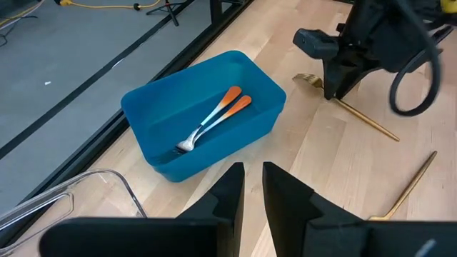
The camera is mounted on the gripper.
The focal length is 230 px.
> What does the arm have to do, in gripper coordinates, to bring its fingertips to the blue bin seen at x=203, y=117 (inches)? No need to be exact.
It's 2in to the left, 2in down and 10in forward in the gripper's frame.
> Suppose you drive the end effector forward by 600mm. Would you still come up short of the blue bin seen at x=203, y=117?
No.
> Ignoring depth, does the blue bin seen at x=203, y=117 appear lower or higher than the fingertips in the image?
The blue bin seen at x=203, y=117 is higher in the image.
